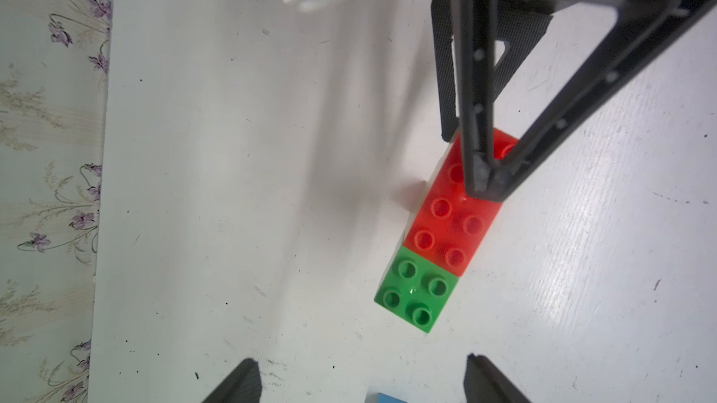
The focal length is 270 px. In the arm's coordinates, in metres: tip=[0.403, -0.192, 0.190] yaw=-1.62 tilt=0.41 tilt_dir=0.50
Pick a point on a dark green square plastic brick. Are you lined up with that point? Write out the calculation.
Dark green square plastic brick: at (417, 286)
Spot straight below the gripper: (385, 314)
Offset right in the image ≈ 0.015 m
Offset up in the image ≈ 0.014 m
Image right, in the arm's axes = (cos(yaw), sin(yaw)) = (cos(-1.62), sin(-1.62)) = (-0.049, -0.999)
Image up, in the arm's axes = (-sin(yaw), cos(yaw)) = (0.999, -0.049)
Move = offset right × image right + offset up × image up = 0.015 × (-0.049, -0.999) + 0.014 × (0.999, -0.049) = (0.013, -0.016) m
Target = tip + move = (0.403, -0.192) + (0.013, -0.016) = (0.416, -0.208) m
Length of the move = √(0.013² + (-0.016)²) = 0.021 m
Lined up (within 0.02 m)? 0.021 ≥ 0.02, so no
